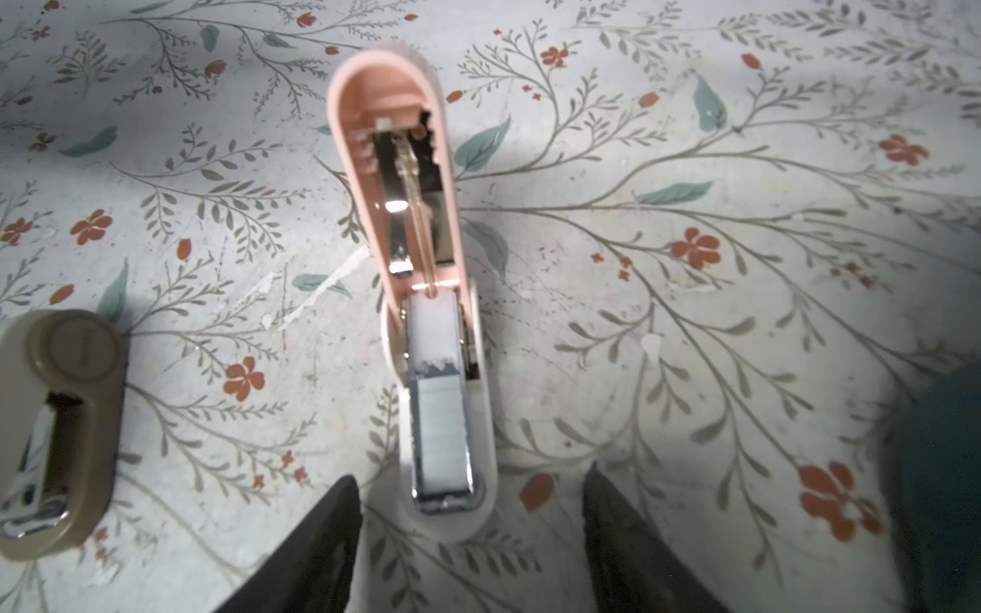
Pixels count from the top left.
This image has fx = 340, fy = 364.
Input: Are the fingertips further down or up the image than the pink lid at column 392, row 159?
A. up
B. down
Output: B
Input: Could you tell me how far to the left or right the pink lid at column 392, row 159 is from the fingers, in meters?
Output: 0.017 m to the left
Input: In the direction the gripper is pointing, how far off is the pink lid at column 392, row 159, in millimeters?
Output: 22 mm
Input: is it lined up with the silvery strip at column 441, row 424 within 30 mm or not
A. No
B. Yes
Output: B
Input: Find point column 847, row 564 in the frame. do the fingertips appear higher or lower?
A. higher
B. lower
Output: A
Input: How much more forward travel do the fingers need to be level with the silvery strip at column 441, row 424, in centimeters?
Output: 0.6 cm
